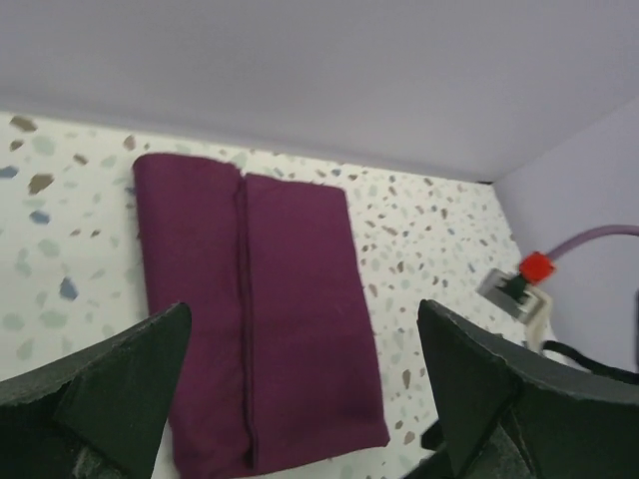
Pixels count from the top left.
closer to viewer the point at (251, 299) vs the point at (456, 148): the point at (251, 299)
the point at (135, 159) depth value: 43.1 cm
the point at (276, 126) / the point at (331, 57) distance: 12.7 cm
